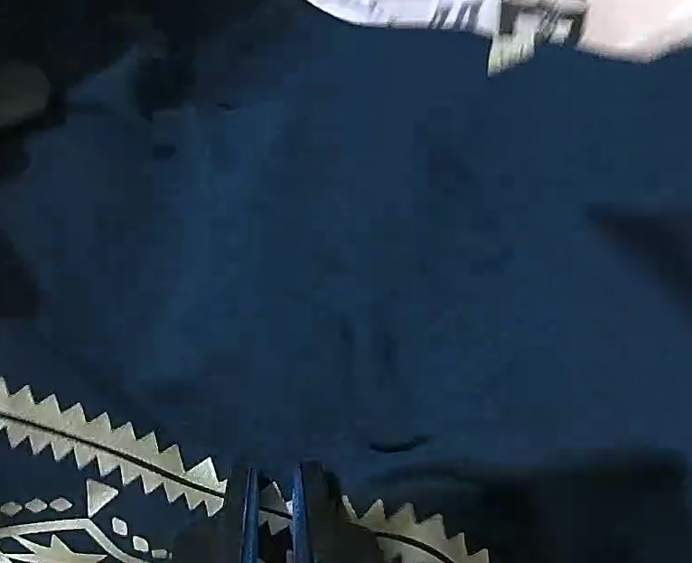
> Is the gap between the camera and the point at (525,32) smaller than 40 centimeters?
Yes.
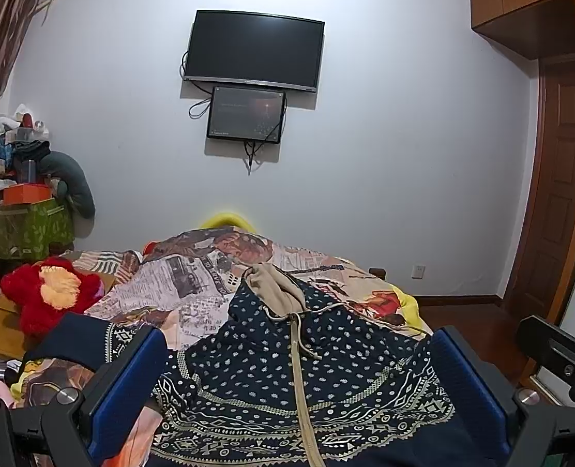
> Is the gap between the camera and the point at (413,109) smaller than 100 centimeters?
No.
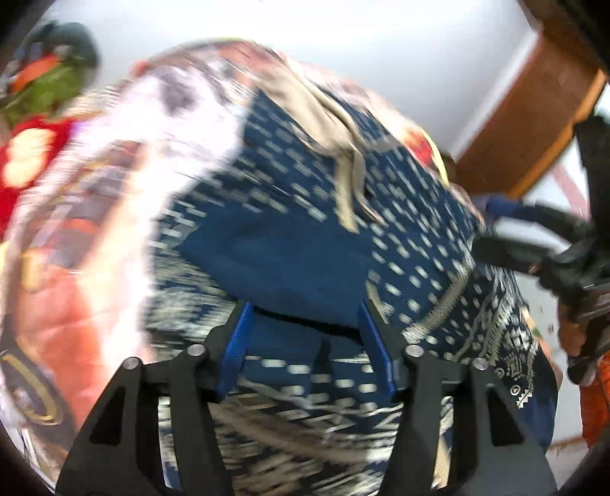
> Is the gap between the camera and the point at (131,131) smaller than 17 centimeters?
No.
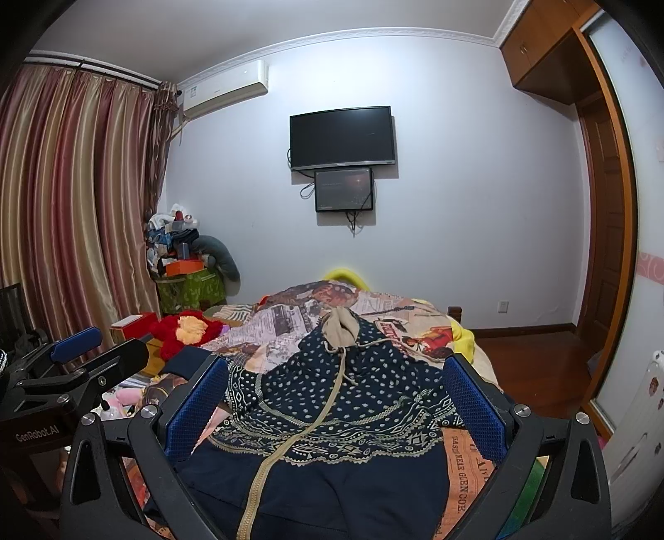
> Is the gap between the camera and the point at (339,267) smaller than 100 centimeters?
No.
